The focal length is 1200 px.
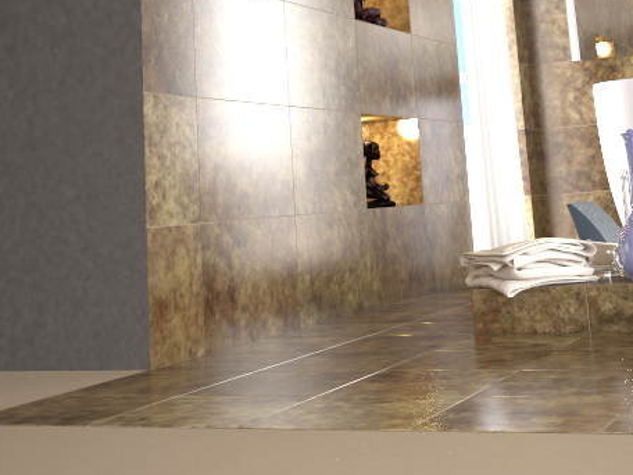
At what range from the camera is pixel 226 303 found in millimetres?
3636

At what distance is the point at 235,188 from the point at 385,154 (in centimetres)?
157

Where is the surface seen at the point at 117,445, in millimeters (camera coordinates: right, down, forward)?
(-347, 349, 2269)

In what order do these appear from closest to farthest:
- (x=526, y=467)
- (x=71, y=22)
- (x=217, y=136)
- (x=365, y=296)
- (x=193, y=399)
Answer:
1. (x=526, y=467)
2. (x=193, y=399)
3. (x=71, y=22)
4. (x=217, y=136)
5. (x=365, y=296)

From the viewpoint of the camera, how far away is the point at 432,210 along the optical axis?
518 centimetres

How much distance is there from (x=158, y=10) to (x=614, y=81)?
3346mm

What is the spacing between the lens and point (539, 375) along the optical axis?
8.83 ft

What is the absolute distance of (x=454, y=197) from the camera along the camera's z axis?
5440 mm

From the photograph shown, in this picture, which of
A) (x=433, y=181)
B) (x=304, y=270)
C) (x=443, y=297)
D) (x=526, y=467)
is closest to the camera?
(x=526, y=467)

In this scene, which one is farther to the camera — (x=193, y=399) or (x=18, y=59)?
(x=18, y=59)

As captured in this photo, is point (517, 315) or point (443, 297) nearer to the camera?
point (517, 315)

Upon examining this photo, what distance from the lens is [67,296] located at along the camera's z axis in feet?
11.1

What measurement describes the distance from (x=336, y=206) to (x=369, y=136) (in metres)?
0.92

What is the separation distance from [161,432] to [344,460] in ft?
1.61

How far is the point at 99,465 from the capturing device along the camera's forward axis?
2.10 m

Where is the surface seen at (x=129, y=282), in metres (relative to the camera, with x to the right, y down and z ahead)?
(-0.49, 0.11, 3.30)

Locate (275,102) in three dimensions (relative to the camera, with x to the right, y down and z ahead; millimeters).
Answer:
(-135, -435, 3947)

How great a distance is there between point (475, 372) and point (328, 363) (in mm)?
475

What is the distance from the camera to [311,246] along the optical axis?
414 cm

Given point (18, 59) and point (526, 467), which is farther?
point (18, 59)

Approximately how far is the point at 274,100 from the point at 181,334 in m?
0.89

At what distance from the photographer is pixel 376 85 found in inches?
186

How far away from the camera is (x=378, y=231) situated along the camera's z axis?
15.3ft
